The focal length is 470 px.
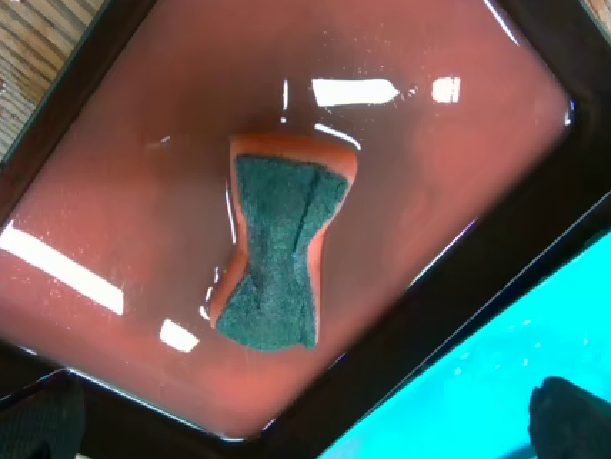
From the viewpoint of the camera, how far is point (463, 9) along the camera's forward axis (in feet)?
0.612

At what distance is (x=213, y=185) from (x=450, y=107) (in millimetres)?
110

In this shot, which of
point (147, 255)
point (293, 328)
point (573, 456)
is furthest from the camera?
point (147, 255)

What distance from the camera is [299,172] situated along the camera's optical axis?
12.7 cm

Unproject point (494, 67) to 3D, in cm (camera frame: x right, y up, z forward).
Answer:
(8.1, 7.0, 19.9)

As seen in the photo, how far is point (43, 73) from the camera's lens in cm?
17.7

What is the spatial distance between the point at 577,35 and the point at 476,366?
0.190 metres

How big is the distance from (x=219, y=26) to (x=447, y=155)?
0.114 meters

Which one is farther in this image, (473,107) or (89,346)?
(89,346)

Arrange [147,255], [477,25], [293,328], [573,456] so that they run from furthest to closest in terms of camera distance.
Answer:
[147,255] > [477,25] > [293,328] > [573,456]

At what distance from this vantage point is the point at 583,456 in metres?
0.079

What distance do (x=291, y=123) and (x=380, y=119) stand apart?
0.039 m

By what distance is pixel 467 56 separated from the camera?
0.641 feet

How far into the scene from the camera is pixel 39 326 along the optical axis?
8.60 inches

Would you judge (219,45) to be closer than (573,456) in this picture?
No

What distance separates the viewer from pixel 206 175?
0.659 ft

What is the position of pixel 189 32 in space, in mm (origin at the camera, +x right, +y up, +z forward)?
(-44, 74, 175)

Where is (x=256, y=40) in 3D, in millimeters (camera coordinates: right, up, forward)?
(-19, 73, 180)

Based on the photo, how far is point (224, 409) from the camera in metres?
0.260

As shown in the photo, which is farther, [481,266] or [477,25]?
[481,266]

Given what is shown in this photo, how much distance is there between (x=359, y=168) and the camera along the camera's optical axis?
0.211m

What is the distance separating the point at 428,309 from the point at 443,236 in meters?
0.037

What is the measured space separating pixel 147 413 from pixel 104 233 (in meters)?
0.106
